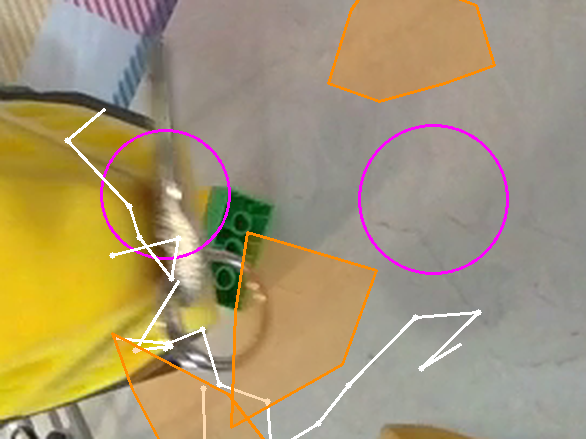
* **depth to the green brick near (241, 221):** 0.483m.
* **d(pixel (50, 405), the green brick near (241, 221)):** 0.343m.
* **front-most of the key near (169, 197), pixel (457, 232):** The key near (169, 197).
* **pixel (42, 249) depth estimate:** 0.106m.
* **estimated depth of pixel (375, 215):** 0.421m.
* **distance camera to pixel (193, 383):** 0.497m.
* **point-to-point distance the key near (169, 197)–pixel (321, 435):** 0.316m.
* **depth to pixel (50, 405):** 0.142m.
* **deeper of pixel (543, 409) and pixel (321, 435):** Pixel (321, 435).
